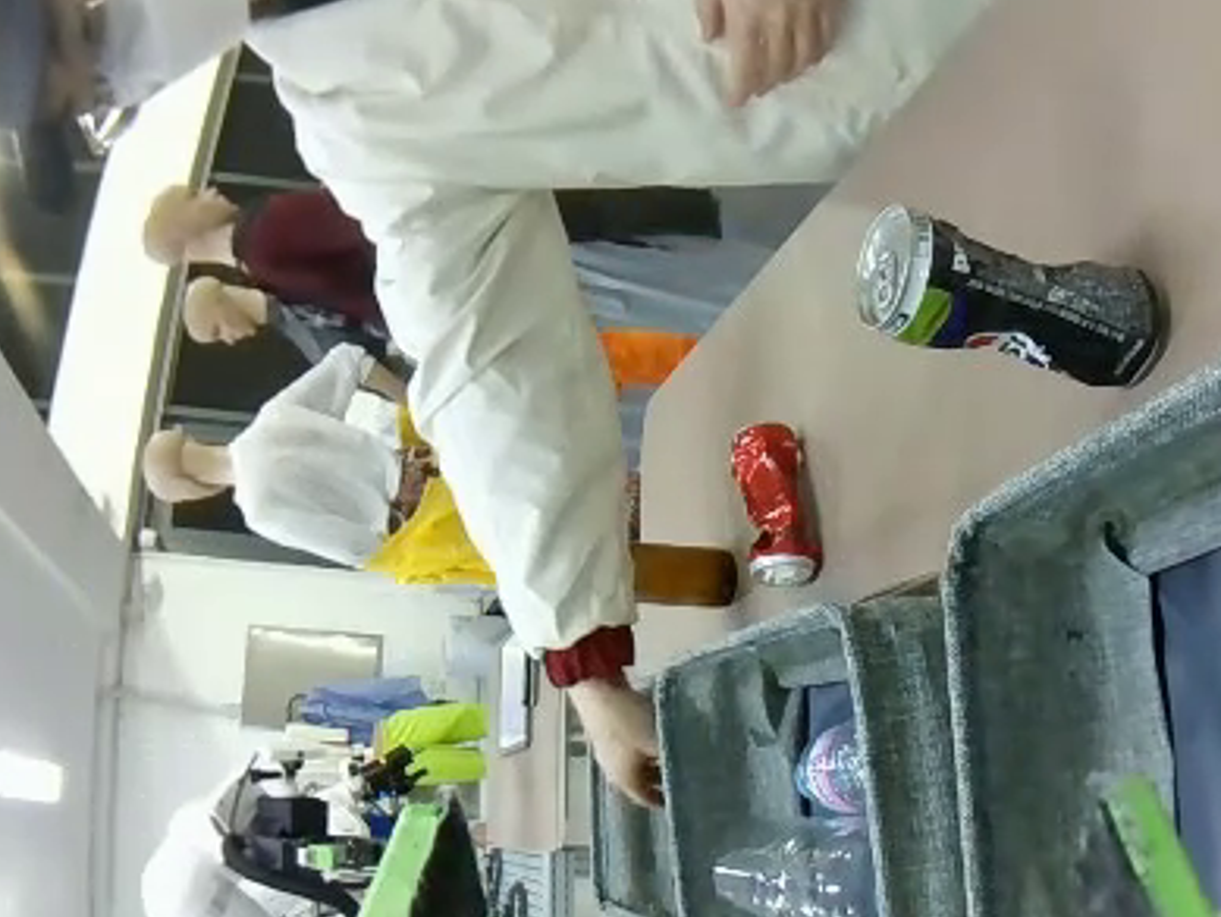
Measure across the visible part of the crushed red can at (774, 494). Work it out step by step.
Actual size ≈ 12.3 cm
Opposite edges: (762, 426), (790, 584)
Size in the image = √((790 − 762)² + (584 − 426)²) = 160 px
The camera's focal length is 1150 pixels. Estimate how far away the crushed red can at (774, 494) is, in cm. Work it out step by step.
Distance = focal length × actual size / size in the image = 1150 × 12.3 / 160 = 88.4 cm
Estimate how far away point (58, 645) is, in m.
4.166
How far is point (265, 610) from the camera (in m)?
5.545
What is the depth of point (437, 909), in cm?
12.2
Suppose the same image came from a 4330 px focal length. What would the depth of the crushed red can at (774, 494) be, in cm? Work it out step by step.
Distance = focal length × actual size / size in the image = 4330 × 12.3 / 160 = 332.9 cm
